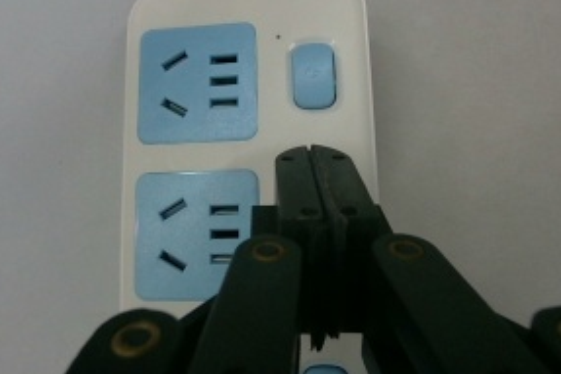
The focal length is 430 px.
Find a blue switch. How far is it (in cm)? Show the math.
Location: (313, 73)
Edges: (313, 44), (313, 108)
Size in the image = 108 - 44 = 64 px
Real size: about 1.9 cm
Depth = focal length * real size / size in the image = 430 * 1.9 / 64 = 12.8 cm
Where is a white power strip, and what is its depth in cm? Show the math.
Location: (253, 114)
Edges: (124, 143), (374, 143)
Size in the image = 374 - 124 = 250 px
Real size: about 7.1 cm
Depth = focal length * real size / size in the image = 430 * 7.1 / 250 = 12.2 cm
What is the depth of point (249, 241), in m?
0.074
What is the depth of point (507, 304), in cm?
13.1
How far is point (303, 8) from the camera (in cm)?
12.3
